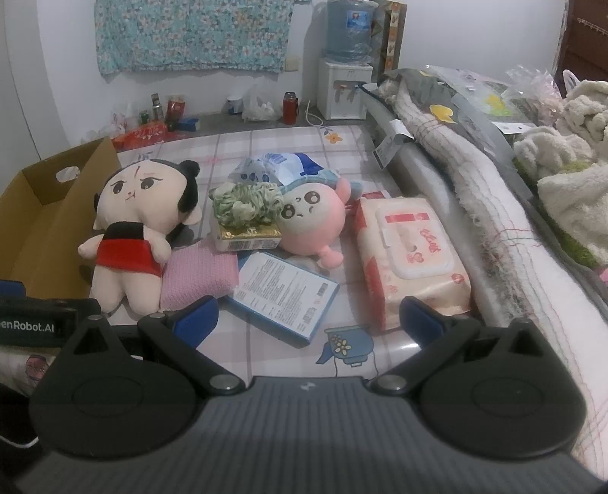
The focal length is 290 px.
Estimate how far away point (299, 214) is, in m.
0.335
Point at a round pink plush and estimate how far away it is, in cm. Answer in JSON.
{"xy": [315, 220], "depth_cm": 33.5}
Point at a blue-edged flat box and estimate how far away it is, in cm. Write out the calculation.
Pixel: (281, 296)
Edges: (261, 328), (293, 264)
Size in pixels = sqrt((293 - 261)^2 + (328 - 264)^2) = 72 px
Actual size: about 8.2 cm
Distance from the camera = focal length * actual size / size in pixels = 290 * 8.2 / 72 = 33.0 cm
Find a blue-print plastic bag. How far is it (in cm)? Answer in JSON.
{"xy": [277, 167], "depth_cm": 38.2}
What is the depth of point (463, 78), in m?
0.535
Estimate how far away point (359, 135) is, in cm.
60.3
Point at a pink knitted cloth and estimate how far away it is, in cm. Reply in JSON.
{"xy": [197, 277], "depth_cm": 30.0}
